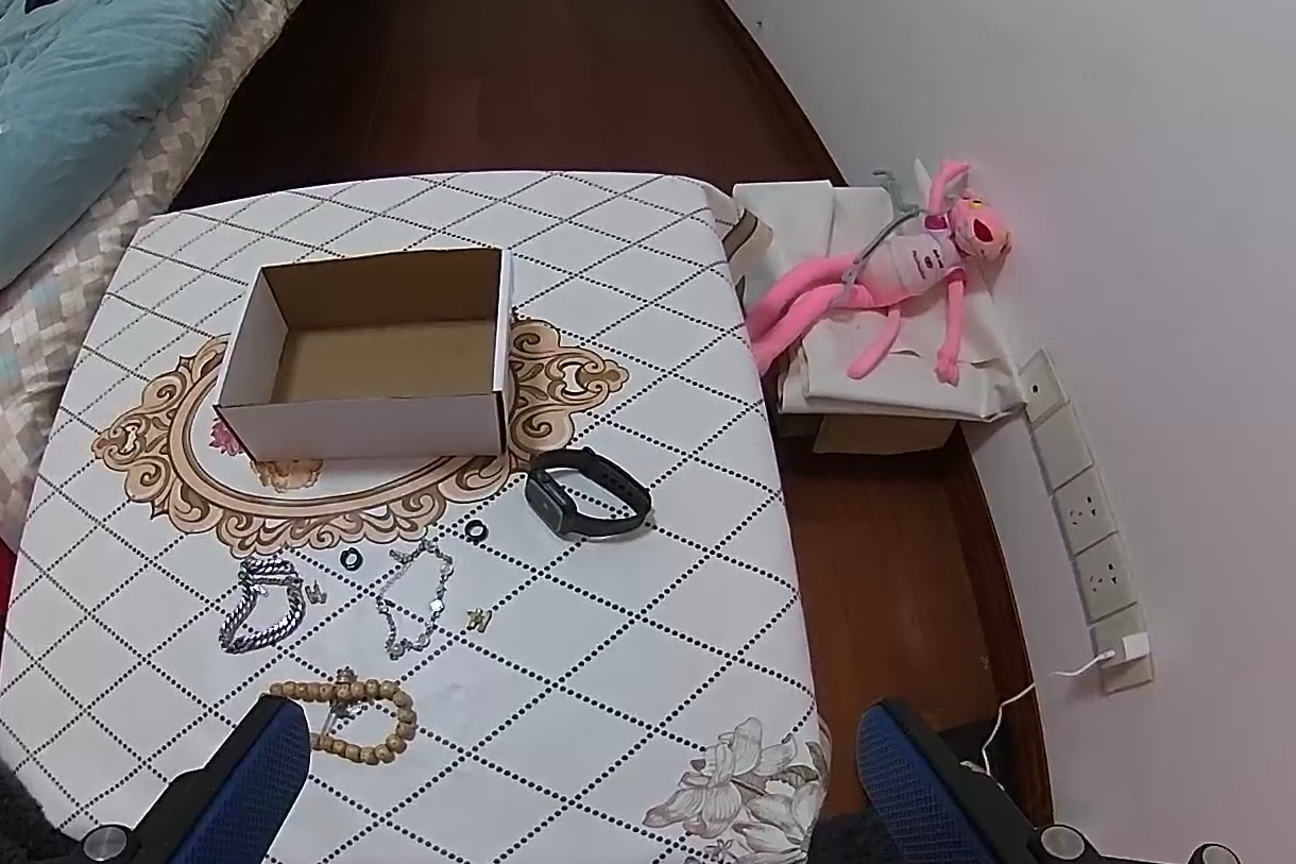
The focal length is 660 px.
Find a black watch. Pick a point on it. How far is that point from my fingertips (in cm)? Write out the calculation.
Where the fingertips would meet: pixel (588, 695), depth ≈ 12.9 cm
Black watch: pixel (544, 494), depth ≈ 37.4 cm
Ahead = object depth − fingertip depth = 37.4 − 12.9 = 24.5 cm
Right of the fingertips ≈ -2.3 cm
Down from the fingertips ≈ -4.8 cm
Distance = √(ahead² + right² + down²) = √(24.5² + (-2.3)² + (-4.8)²) = 25.1 cm
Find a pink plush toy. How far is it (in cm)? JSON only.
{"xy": [898, 269], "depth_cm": 77.8}
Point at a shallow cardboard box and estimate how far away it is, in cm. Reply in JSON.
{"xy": [378, 355], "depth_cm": 44.3}
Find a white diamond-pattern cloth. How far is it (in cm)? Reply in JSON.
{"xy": [620, 729], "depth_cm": 35.3}
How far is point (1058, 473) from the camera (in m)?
0.673
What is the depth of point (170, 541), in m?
0.378
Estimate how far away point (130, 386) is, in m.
0.427
